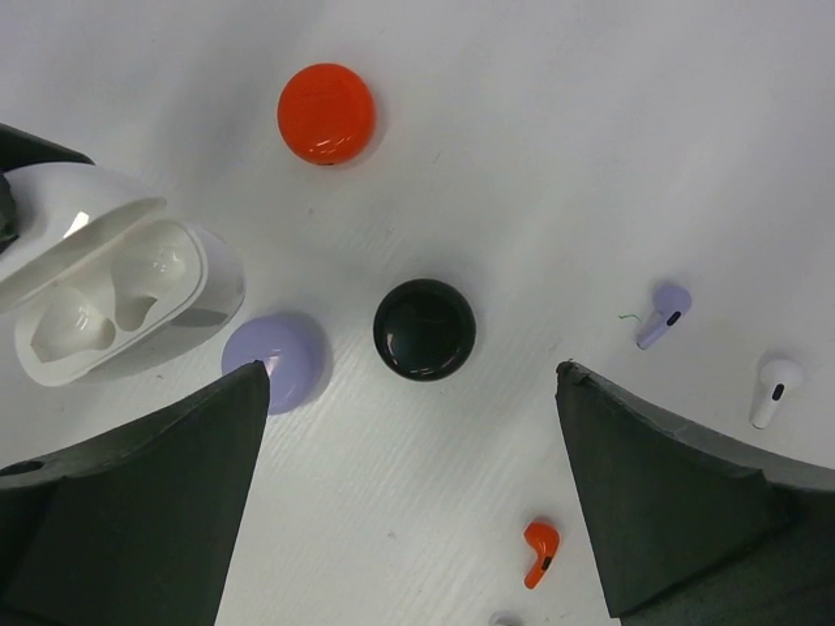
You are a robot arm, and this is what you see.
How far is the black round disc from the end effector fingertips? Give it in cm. 8.7
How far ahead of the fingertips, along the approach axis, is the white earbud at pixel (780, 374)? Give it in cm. 4.3
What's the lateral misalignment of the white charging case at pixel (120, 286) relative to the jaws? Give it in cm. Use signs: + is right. -5.7
